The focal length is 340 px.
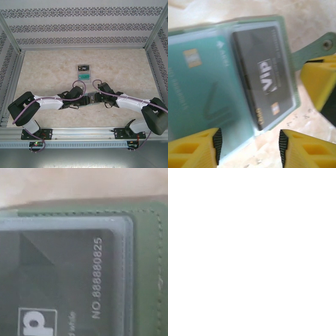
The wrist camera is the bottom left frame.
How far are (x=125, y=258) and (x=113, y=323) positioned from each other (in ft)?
0.073

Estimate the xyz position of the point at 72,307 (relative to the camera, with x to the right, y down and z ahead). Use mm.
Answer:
(-4, 19, 117)

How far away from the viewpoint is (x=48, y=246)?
0.399ft

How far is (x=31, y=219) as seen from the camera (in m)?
0.127

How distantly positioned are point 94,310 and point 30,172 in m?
0.062

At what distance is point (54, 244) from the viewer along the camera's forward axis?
0.121 m

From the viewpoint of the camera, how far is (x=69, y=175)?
131 millimetres

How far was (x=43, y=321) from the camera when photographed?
120 mm

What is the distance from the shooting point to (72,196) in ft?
0.427

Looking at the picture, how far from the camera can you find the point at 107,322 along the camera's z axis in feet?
0.372

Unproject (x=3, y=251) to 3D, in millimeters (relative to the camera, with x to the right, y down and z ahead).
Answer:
(-30, 0, 128)

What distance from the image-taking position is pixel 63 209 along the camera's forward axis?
0.131 m

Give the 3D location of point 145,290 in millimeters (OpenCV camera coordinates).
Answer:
(21, 13, 116)

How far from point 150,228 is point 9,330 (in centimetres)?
6.3

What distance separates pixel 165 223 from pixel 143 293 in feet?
0.083

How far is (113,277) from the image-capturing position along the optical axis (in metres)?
0.114
